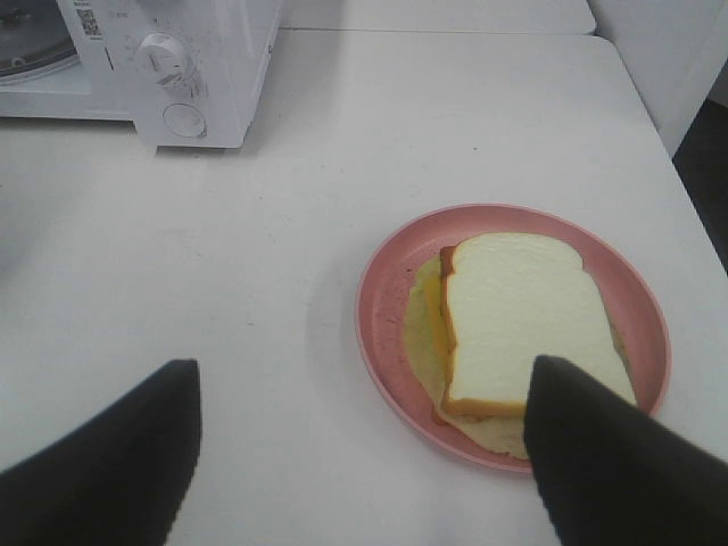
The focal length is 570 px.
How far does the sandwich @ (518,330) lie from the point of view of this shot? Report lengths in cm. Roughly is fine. 36
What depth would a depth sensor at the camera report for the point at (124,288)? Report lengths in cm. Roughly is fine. 44
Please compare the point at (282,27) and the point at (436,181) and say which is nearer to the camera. point at (436,181)
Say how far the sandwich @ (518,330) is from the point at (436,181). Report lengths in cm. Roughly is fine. 20
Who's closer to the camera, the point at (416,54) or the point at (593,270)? point at (593,270)
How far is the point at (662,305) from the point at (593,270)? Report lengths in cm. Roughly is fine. 6
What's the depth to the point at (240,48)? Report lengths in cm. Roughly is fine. 49
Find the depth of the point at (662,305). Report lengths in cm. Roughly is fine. 43
